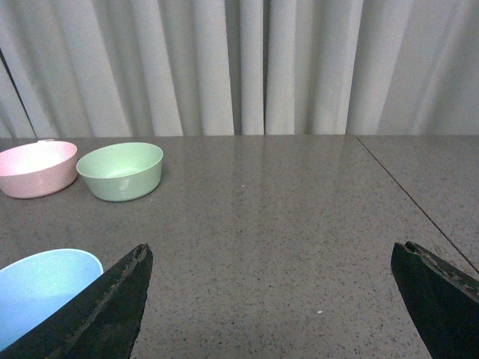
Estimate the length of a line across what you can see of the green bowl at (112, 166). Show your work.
Real span ~ 10.0 cm
Edges: (84, 179), (161, 165)
Span in the image = sqrt((161 - 84)**2 + (179 - 165)**2) = 78 px
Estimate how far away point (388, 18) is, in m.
0.526
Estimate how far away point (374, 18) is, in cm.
53.7
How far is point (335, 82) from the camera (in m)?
0.585
